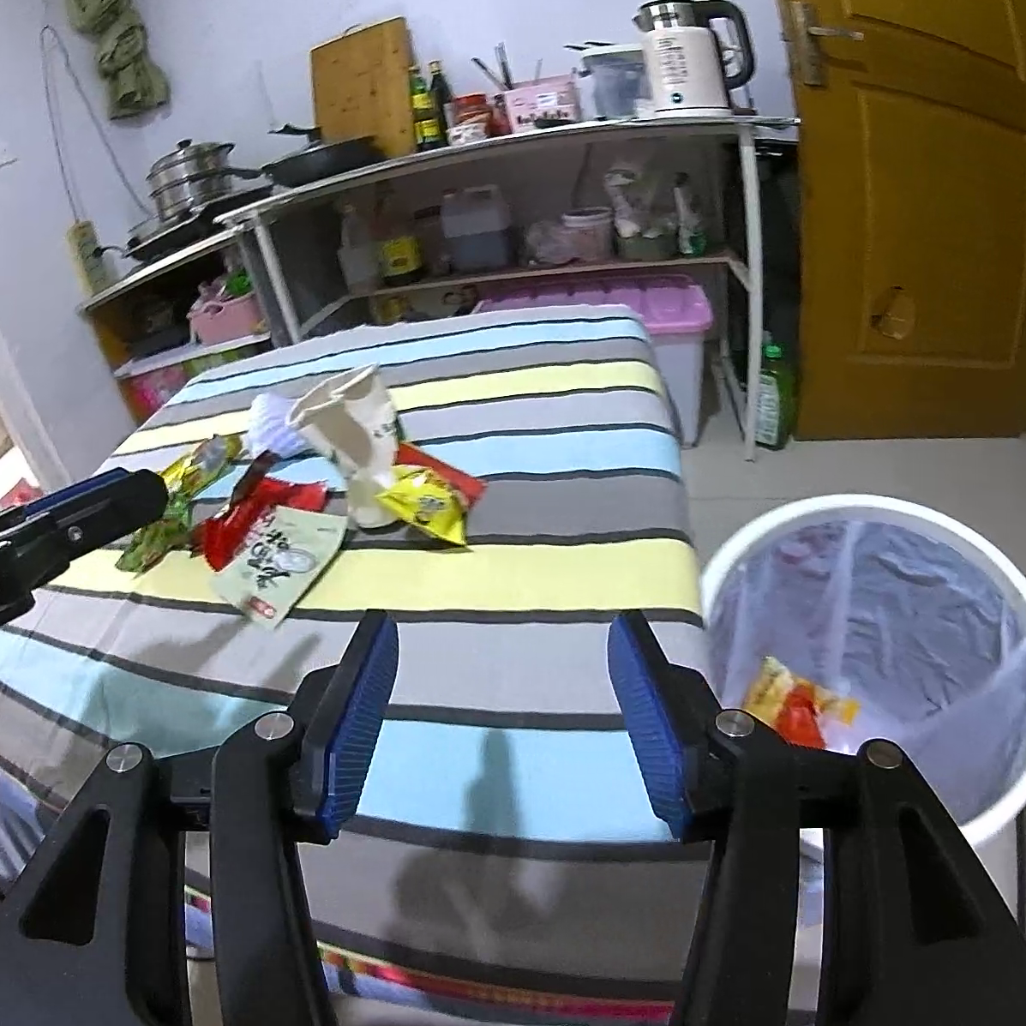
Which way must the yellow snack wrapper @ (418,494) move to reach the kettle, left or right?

right

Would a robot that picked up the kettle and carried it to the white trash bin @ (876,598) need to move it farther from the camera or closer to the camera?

closer

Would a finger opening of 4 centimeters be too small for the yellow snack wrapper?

no

